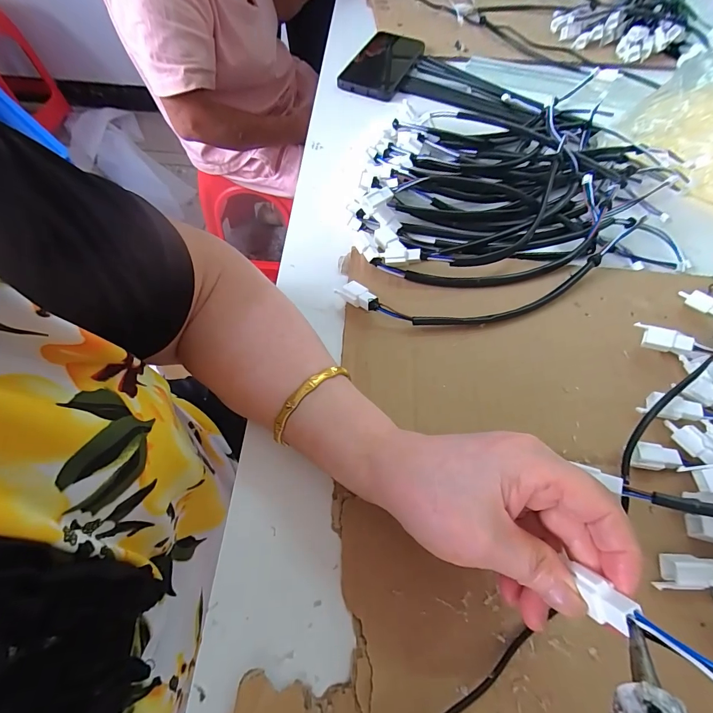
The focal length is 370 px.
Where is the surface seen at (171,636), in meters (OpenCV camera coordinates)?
(-0.114, 0.172, 0.226)

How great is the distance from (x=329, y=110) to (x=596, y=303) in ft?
1.515

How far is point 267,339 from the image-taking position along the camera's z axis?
8.95 inches

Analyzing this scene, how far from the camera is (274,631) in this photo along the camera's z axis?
0.671ft

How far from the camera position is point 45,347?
157 mm

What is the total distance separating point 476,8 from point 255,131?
48.6cm

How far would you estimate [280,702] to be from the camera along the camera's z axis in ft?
0.607

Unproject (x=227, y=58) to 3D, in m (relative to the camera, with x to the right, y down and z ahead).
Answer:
(-0.238, -0.549, 0.680)

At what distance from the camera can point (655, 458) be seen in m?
0.250

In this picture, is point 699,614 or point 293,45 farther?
point 293,45

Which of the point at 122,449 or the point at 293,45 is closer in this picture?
the point at 122,449

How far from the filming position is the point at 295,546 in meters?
0.226

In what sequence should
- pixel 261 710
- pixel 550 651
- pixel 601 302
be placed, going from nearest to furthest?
pixel 261 710
pixel 550 651
pixel 601 302

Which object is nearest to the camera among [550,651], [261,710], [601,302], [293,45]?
[261,710]

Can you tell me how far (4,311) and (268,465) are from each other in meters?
0.161

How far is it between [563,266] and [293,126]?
699 millimetres

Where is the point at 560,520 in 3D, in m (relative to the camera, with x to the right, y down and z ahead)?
(0.098, 0.079, 0.177)

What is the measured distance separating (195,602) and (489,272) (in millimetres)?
343

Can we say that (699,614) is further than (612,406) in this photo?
No

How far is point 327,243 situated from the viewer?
347 millimetres

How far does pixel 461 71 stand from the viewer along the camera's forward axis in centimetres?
54.8

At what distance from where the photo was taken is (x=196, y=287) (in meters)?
0.233

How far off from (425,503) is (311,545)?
9.6 cm
